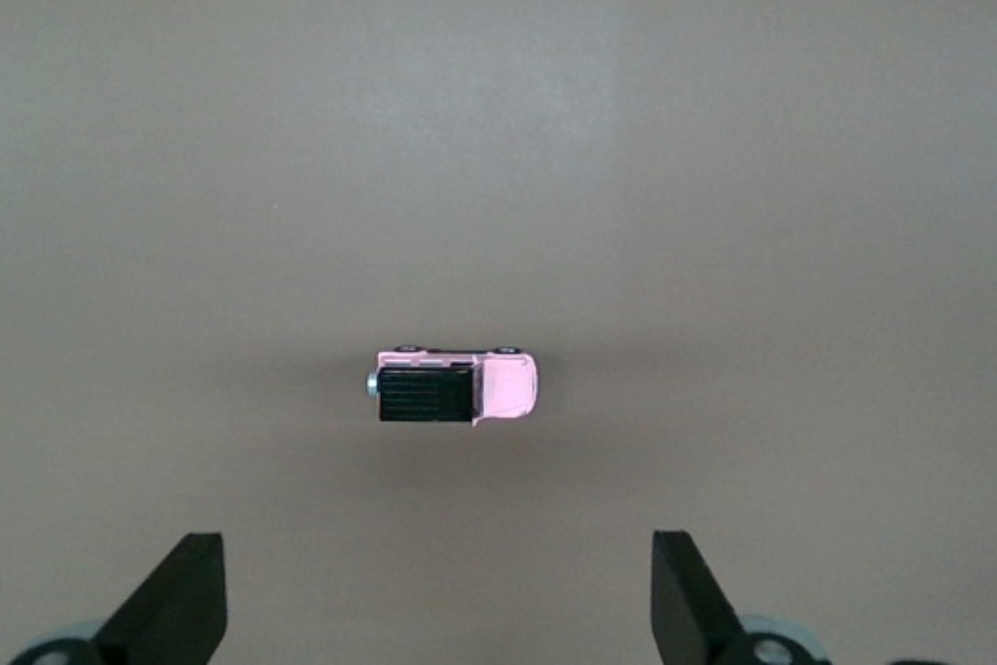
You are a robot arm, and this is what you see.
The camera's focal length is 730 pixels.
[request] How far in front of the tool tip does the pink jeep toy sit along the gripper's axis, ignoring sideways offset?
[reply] I'd say 0.381 m.
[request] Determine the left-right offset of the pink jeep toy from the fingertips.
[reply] That's 0.041 m to the left.
